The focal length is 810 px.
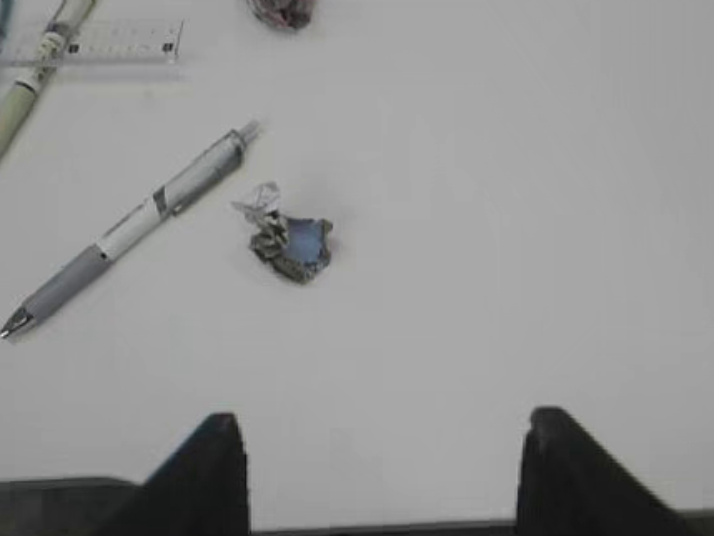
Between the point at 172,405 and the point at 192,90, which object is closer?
the point at 172,405

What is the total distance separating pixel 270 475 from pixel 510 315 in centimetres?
11.8

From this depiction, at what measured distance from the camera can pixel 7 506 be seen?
3.779 ft

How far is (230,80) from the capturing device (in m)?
0.417

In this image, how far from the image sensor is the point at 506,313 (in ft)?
1.123

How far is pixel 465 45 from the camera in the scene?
40.8 centimetres

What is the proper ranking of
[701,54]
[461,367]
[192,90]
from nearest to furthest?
[461,367] < [701,54] < [192,90]

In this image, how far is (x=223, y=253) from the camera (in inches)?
14.69

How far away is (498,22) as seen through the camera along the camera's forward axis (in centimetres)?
41.2

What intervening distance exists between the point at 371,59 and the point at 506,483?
0.717 ft

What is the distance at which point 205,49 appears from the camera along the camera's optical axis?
1.408 feet

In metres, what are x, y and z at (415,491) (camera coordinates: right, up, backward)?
(0.023, -0.087, -0.316)

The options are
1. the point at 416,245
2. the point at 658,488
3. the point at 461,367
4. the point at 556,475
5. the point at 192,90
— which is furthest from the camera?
the point at 192,90

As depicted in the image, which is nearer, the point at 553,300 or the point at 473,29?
the point at 553,300

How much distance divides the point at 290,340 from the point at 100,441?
0.287 feet

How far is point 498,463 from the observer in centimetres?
31.6

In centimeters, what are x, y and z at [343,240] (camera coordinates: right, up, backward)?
(-0.6, 1.2, -36.8)

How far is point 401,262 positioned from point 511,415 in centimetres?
8.2

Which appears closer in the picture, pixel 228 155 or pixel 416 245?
pixel 416 245

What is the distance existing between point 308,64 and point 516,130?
0.112m

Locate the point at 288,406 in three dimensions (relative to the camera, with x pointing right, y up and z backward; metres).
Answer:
(-0.028, -0.057, -0.338)

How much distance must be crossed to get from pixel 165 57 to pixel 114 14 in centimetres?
5.7

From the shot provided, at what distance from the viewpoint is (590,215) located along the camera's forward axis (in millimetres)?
357
